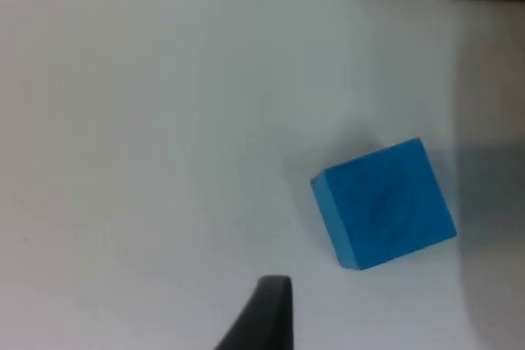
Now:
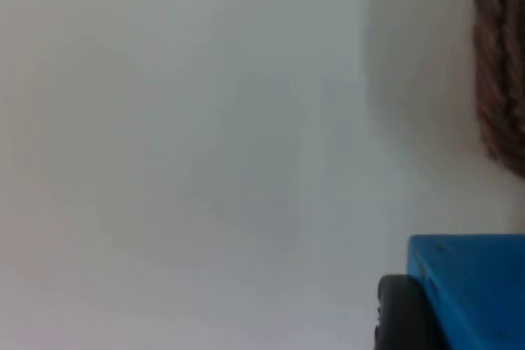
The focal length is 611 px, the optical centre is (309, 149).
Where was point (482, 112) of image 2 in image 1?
out of view
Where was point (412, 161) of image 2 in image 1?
[370, 2]
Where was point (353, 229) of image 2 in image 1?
[327, 61]
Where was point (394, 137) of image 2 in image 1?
out of view
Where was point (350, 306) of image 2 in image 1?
[331, 120]
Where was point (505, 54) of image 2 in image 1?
out of view
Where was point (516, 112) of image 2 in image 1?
out of view
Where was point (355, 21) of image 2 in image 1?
out of view
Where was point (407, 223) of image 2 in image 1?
[371, 52]
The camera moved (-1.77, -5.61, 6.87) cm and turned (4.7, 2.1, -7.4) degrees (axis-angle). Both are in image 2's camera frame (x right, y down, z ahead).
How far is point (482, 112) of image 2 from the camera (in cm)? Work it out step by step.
In image 1: out of view, so can't triangulate
Estimated depth ≈ 22.6 cm
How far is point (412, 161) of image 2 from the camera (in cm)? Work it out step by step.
In image 1: (370, 2)
Lens distortion: small
With the camera's turn undone = (370, 2) rotated by (-4.7, -2.1, 7.4) degrees = (362, 62)
Shift in y = 62 − 161 = -99 px
Pixels from centre = 62 − 149 = -87 px
Depth = (focal length × move down − pixels from centre × move ahead) / shift = (611 × (-5.61) − (-87) × 6.87) / (-99) = (-3427.71 − (-597.69)) / (-99) = -2830.02 / (-99) = 28.6 cm
